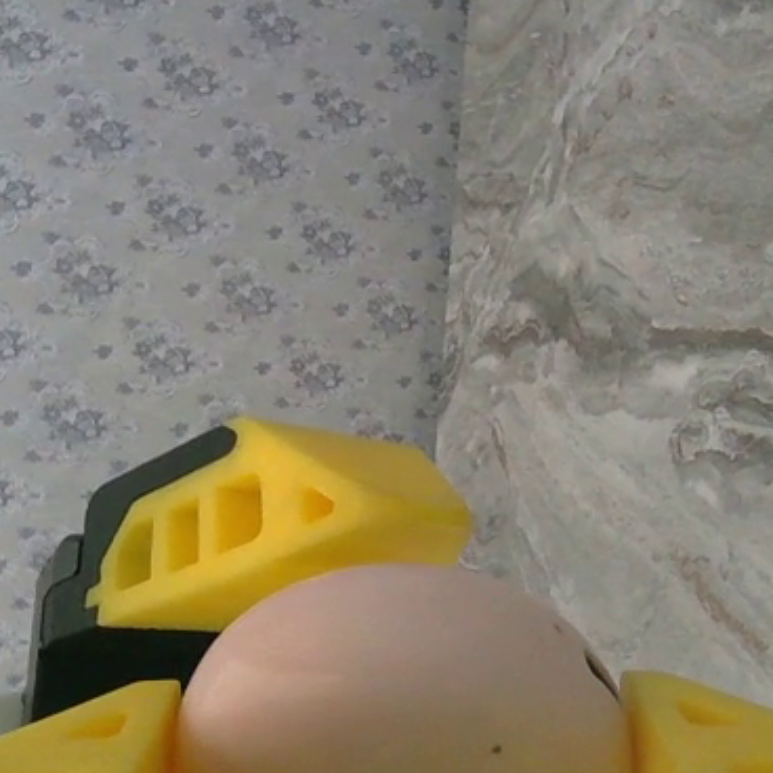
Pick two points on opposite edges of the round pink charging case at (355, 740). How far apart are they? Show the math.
Real span: about 4.5 cm
Edge pixels: (181, 740), (627, 740)
Span in pixels = 627 - 181 = 446 px
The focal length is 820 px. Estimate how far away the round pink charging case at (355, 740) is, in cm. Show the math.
Depth = focal length * real span / span in pixels = 820 * 4.5 / 446 = 8.3 cm
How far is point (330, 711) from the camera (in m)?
0.08
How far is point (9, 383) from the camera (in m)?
0.62
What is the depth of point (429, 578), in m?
0.09
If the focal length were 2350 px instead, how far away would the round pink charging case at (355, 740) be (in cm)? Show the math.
Depth = focal length * real span / span in pixels = 2350 * 4.5 / 446 = 23.7 cm
